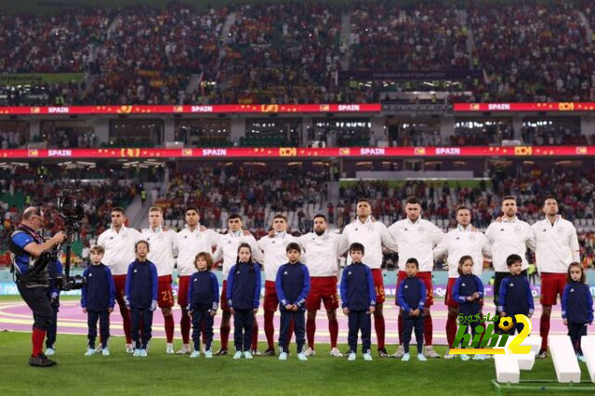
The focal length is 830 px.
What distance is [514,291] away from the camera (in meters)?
14.0

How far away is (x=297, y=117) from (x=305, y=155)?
5991mm

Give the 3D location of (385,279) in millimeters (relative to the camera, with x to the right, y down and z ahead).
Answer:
(3810, 3528, 36188)

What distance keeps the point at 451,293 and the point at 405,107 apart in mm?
39758

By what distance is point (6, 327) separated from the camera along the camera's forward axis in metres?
22.3

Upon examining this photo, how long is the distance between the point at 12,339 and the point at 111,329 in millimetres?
3618

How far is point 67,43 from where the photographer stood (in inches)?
2478

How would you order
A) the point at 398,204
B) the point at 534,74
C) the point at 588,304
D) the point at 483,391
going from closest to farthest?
the point at 483,391 < the point at 588,304 < the point at 398,204 < the point at 534,74

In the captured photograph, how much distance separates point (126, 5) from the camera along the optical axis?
71938 mm

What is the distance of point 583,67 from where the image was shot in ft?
181

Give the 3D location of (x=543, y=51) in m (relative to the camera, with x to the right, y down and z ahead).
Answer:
(17.15, -10.21, 58.19)

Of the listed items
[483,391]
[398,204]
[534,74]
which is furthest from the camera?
[534,74]

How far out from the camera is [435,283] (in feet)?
115

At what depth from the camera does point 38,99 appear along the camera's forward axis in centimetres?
5434

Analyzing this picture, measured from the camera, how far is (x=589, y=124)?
55.0 meters

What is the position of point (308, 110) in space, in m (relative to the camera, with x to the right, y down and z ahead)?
(0.67, -5.48, 52.03)

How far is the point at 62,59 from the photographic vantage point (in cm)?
5991

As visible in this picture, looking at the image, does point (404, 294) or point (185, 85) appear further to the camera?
point (185, 85)

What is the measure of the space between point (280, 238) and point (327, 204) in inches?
1322

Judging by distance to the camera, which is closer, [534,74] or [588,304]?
[588,304]

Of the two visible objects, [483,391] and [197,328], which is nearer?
[483,391]

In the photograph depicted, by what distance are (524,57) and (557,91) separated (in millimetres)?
6044

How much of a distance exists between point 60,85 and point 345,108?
19.4 metres
